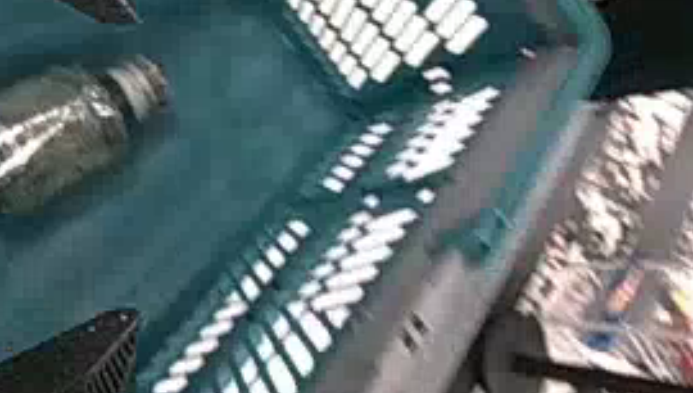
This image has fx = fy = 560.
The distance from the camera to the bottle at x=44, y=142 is 31.1 cm.
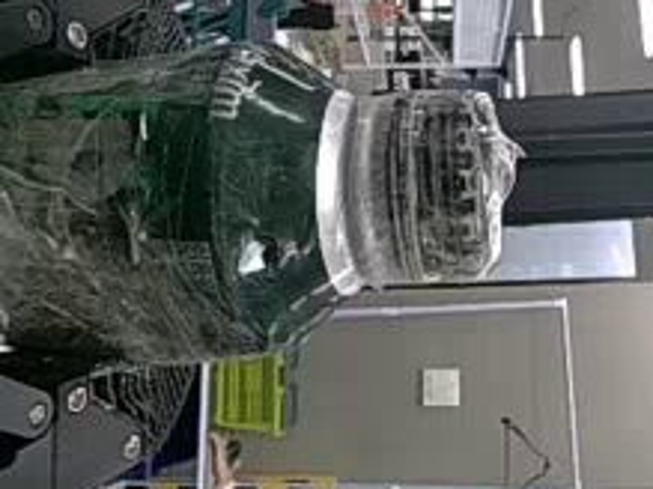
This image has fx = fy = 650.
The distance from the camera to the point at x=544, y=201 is 158.5 cm.
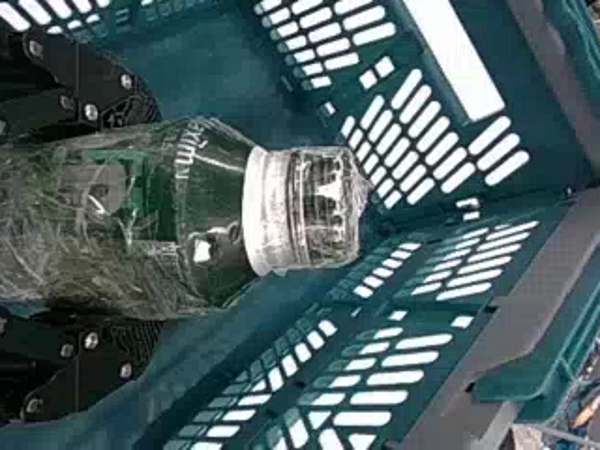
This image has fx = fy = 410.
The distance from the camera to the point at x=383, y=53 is 31.0 cm.
